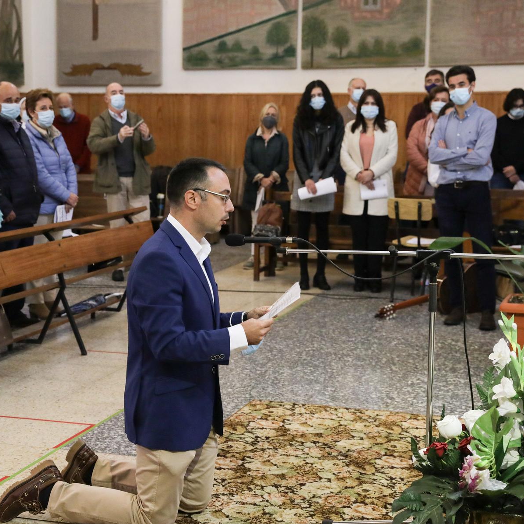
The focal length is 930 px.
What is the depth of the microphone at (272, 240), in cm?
315.6
